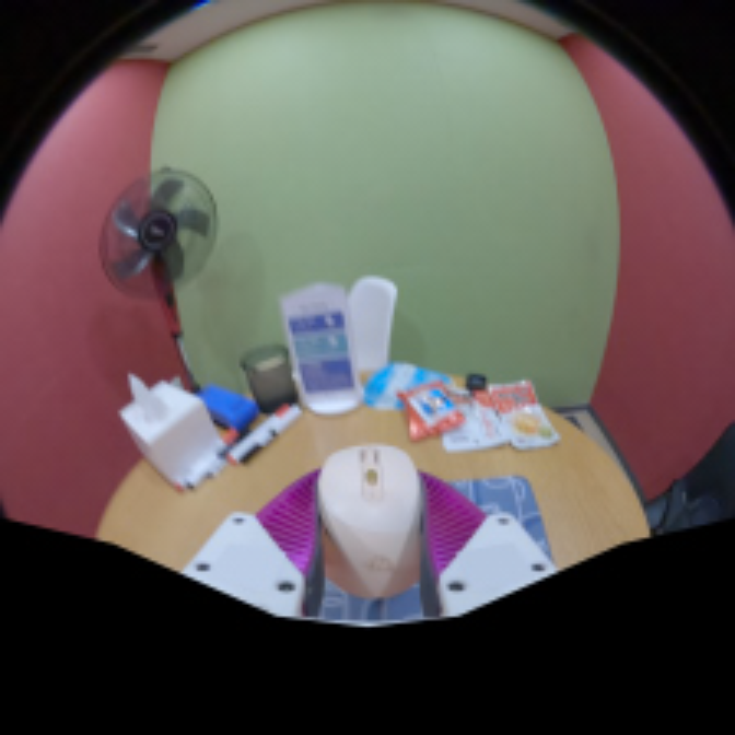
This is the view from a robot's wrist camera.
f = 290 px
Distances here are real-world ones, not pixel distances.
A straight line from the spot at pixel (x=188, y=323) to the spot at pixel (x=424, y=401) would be 137 centimetres long.
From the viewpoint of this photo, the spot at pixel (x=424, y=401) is 44 centimetres away.
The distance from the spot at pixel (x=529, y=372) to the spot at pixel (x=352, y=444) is 125 centimetres.
